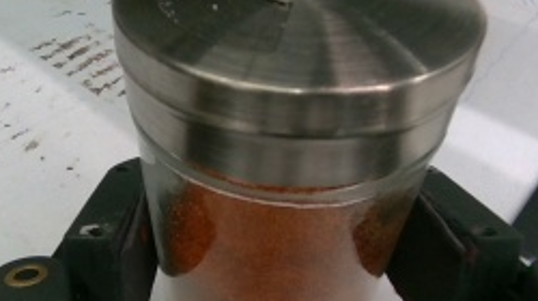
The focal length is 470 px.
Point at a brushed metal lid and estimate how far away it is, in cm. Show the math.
Location: (300, 35)
Endpoints: (118, 49), (471, 68)
Size in pixels = sqrt((471 - 118)^2 + (68 - 49)^2) = 354 px
True size: about 3.4 cm
Depth = focal length * true size / size in pixels = 470 * 3.4 / 354 = 4.5 cm
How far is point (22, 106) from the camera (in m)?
0.21
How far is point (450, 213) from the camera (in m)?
0.07
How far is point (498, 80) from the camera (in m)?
0.22
